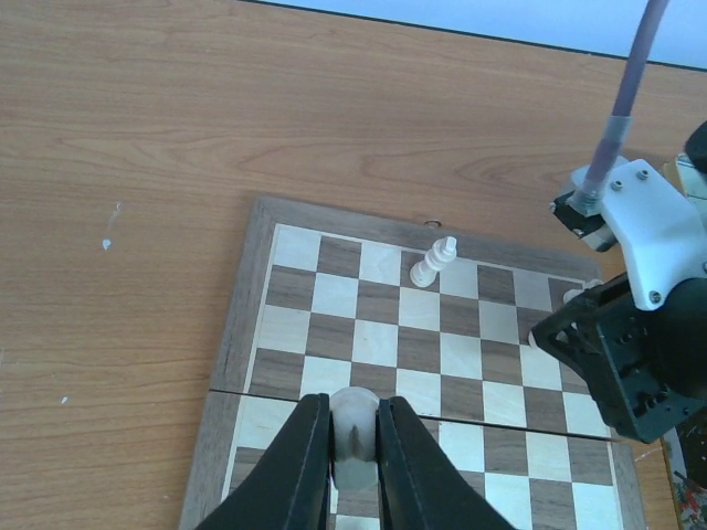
<question>depth from camera for the point at <649, 457>
Give it in centimeters.</question>
<answer>32.3</answer>
<question>How far from the point at <161, 374> is the point at <348, 288>, in centimeters?</question>
<answer>13.5</answer>
<question>which one closer to camera, the point at <348, 288> or the point at <345, 25>?</question>
<answer>point at <348, 288></answer>
